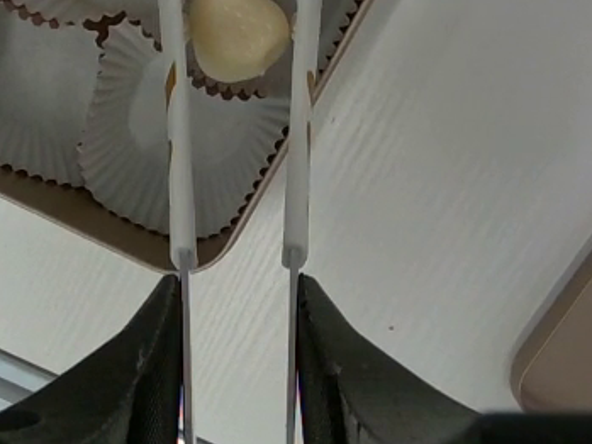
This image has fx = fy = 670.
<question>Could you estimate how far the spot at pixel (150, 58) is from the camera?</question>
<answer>Around 22.2 centimeters.</answer>
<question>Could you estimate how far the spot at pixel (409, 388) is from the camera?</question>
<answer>Around 8.9 centimeters.</answer>
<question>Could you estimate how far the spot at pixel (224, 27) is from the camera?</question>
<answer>Around 18.9 centimeters.</answer>
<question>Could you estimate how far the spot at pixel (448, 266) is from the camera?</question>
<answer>Around 28.8 centimeters.</answer>
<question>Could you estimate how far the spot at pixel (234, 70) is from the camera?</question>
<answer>Around 19.6 centimeters.</answer>
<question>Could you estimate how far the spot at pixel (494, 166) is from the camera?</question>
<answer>Around 27.4 centimeters.</answer>
